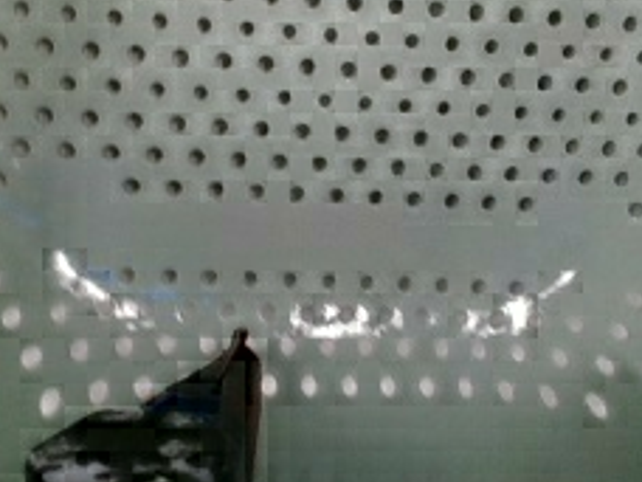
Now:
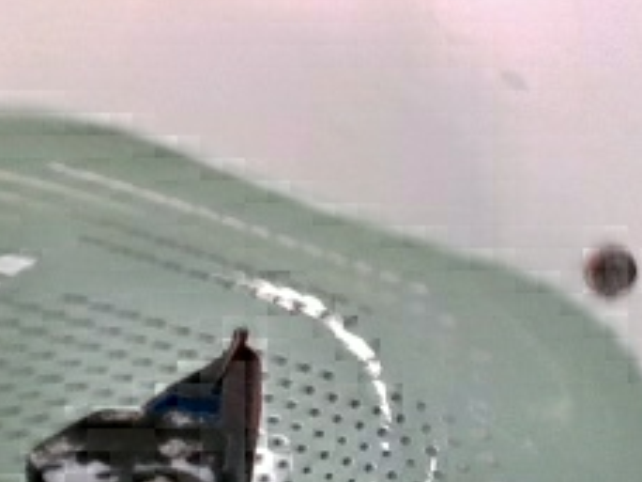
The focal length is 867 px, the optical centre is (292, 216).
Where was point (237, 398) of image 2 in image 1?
on the gripper
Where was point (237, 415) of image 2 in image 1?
on the gripper
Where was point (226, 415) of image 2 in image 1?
on the gripper
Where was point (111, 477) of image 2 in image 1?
on the gripper
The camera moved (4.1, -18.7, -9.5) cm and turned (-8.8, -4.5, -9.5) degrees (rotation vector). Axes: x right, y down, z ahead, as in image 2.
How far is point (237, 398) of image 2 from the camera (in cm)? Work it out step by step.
Same point in image 1: it moves with the camera, so can't triangulate
Depth by eye ≈ 13.4 cm
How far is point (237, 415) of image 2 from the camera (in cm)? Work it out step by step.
Same point in image 1: it moves with the camera, so can't triangulate
Depth by eye ≈ 12.9 cm
